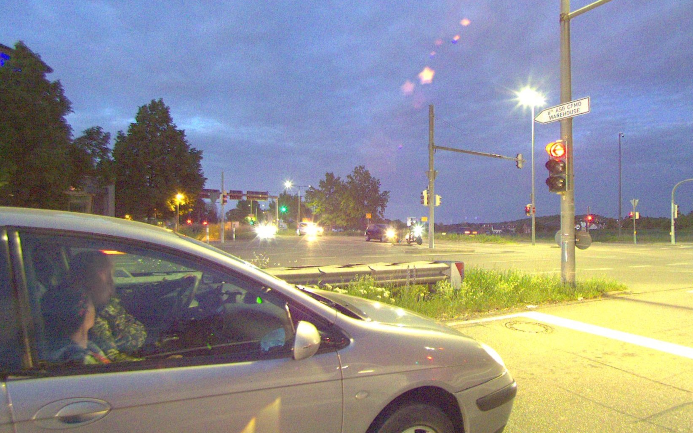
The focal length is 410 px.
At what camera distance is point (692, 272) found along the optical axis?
13880 mm

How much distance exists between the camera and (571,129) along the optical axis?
952cm

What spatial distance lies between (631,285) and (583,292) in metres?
2.77

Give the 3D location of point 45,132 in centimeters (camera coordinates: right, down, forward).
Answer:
(-1831, -490, 2602)

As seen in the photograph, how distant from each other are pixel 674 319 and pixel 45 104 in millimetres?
32421

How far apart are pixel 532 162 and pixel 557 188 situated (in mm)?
25037

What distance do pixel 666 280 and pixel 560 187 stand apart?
5.21 m

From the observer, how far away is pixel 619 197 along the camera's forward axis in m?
48.7

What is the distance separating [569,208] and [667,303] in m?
2.63

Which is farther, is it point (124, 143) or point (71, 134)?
point (124, 143)

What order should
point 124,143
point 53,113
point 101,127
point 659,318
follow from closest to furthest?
point 659,318 → point 53,113 → point 101,127 → point 124,143

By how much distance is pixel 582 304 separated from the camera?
774cm

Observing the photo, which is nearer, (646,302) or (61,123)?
(646,302)

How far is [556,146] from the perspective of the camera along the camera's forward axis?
9.40m

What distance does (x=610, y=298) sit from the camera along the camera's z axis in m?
8.37

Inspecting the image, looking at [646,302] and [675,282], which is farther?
[675,282]

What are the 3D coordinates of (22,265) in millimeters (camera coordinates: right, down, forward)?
(-1394, 204, 1834)

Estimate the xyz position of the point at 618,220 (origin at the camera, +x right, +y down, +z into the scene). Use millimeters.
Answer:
(32529, 507, 48411)

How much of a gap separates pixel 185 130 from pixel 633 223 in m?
44.4

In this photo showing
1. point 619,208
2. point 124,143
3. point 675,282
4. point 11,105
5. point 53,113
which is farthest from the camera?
point 619,208

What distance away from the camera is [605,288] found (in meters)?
9.14

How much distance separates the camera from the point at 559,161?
920cm

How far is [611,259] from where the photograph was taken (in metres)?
19.0
